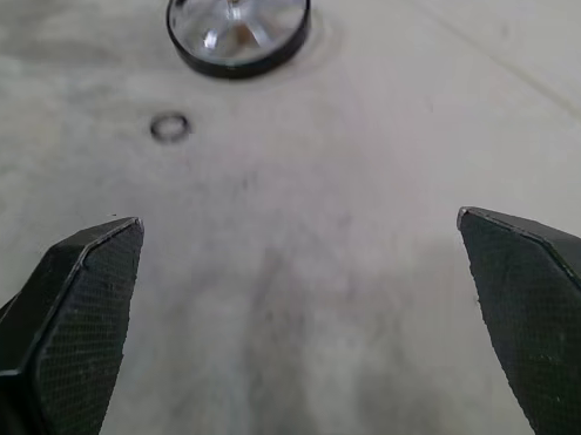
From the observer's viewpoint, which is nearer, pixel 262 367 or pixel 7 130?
pixel 262 367

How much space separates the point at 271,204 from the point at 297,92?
3.02 inches

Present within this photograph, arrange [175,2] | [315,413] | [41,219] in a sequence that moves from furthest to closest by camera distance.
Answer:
[175,2] > [41,219] > [315,413]

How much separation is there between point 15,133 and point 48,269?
0.640 ft

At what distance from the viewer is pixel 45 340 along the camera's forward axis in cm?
5.9

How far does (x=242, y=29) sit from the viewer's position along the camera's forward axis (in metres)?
0.26

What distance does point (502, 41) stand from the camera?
0.859ft

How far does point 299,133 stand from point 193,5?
11.3cm

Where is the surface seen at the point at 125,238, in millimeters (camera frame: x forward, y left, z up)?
(90, 33, -4)

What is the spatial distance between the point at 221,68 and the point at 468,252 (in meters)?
0.18

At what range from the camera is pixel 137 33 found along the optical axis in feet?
0.92

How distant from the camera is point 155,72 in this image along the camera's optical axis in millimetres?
255

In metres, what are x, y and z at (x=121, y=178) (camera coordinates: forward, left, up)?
(0.205, 0.077, 0.018)

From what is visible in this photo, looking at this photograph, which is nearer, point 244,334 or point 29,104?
point 244,334

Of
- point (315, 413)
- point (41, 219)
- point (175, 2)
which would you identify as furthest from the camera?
point (175, 2)

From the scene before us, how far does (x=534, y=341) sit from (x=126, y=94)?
22.7cm

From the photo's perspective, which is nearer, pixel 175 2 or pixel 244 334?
pixel 244 334

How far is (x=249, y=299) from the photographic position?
168 mm

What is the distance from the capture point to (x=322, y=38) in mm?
272

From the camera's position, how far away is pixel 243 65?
0.24 m

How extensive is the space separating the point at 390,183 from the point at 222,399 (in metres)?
0.11

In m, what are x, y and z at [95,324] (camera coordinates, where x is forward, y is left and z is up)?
(0.075, 0.032, -0.018)

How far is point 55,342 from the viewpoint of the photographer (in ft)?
0.20
